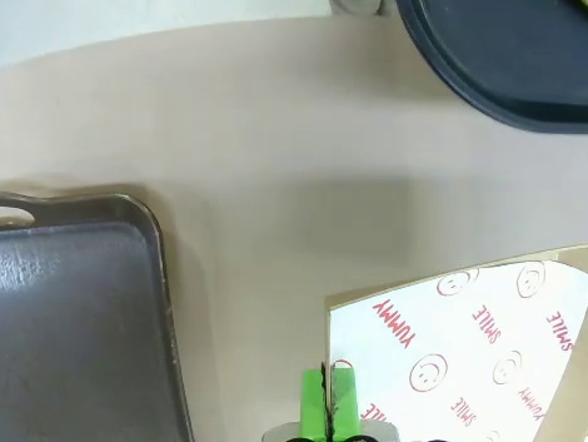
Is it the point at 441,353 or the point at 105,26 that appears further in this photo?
the point at 105,26

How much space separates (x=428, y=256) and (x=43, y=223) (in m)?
0.27

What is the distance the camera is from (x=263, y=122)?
283 mm

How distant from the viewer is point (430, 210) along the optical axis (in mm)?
289

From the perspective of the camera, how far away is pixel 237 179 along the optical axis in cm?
28.8

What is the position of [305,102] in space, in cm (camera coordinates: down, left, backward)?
(-7.6, -0.7, -28.2)

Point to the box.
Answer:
(482,356)

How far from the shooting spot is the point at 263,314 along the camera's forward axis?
0.982 ft

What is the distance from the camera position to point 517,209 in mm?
288

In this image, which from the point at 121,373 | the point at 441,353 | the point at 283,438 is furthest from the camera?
the point at 121,373

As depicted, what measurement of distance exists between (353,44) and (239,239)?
0.480ft

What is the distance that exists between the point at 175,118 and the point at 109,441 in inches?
9.84

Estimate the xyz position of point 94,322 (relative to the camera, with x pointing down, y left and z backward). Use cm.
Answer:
(7.0, 14.4, -29.8)

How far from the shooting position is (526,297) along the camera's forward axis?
0.525ft

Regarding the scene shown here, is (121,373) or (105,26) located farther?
(121,373)

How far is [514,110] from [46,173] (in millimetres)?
294

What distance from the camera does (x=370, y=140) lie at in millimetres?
284

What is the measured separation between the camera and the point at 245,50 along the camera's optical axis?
27.8 cm
